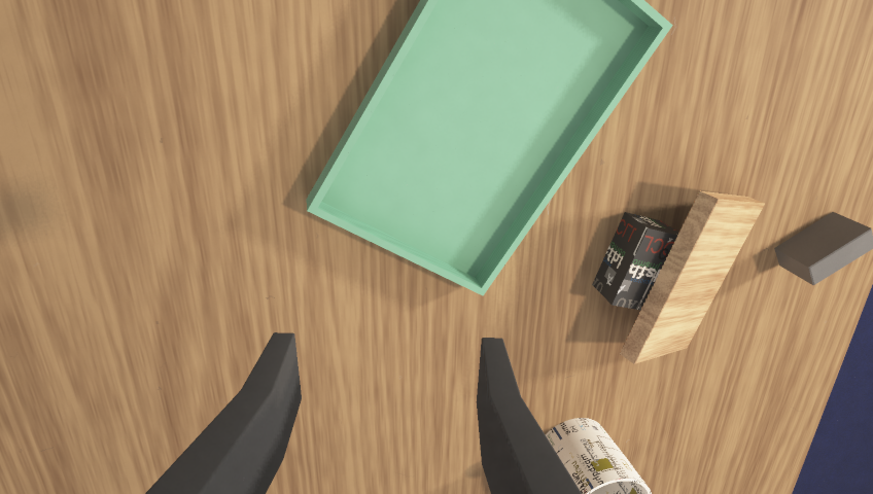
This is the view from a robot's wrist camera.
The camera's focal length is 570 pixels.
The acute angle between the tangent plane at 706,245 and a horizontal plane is 26°.
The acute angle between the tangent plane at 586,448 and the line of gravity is 3°.
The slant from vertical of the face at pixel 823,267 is 89°.
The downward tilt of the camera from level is 62°.
